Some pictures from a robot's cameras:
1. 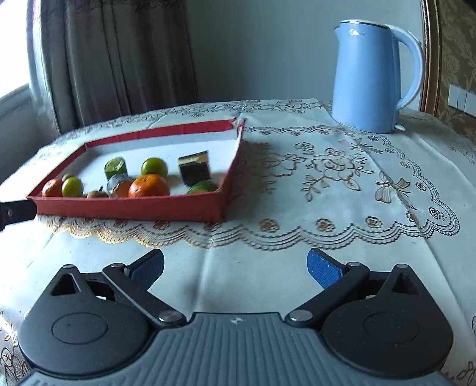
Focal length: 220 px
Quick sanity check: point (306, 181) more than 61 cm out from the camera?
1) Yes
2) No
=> 2
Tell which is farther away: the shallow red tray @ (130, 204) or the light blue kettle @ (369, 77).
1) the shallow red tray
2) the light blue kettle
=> 2
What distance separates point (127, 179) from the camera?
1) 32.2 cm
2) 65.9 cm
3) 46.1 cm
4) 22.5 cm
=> 4
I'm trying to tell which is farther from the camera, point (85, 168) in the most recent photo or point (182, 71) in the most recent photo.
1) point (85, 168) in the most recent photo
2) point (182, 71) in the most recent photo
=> 2
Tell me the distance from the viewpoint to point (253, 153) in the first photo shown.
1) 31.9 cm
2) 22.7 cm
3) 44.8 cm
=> 1
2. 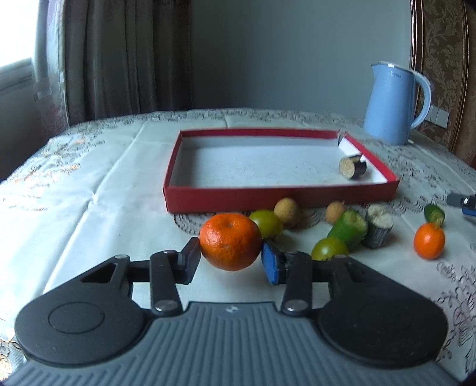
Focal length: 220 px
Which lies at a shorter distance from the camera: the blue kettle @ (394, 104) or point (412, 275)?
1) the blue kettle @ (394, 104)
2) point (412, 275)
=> 2
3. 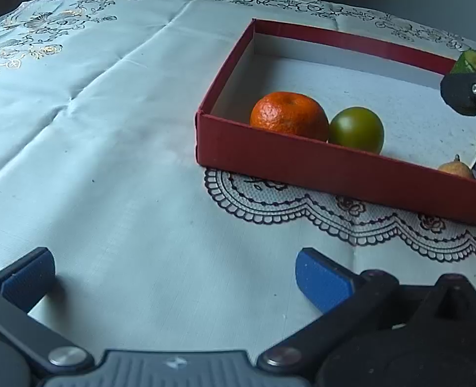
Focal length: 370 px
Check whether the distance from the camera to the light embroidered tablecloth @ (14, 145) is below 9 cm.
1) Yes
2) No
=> 2
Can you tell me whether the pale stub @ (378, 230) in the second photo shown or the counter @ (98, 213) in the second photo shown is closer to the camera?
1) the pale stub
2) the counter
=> 1
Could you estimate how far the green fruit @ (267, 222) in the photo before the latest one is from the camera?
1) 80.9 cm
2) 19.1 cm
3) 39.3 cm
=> 2
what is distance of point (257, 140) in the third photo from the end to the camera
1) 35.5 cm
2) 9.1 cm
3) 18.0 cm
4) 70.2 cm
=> 1
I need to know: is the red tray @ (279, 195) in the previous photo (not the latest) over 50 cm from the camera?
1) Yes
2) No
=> 2
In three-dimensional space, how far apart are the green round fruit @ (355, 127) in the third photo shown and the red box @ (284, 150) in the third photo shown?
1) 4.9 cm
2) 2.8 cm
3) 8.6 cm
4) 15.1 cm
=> 1
